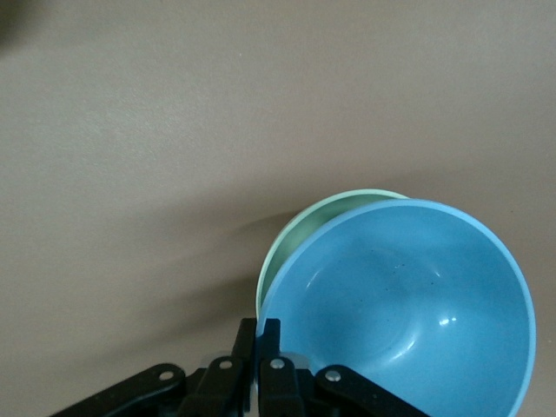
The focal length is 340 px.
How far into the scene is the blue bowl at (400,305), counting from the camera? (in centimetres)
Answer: 18.3
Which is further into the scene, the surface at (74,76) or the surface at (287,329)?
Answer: surface at (74,76)
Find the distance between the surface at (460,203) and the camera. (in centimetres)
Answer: 26.9
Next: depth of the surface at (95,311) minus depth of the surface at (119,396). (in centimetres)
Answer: 13.0
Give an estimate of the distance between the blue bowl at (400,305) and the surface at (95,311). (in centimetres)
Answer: 19.8
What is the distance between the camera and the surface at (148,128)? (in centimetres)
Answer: 21.9
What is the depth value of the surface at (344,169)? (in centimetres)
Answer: 24.8
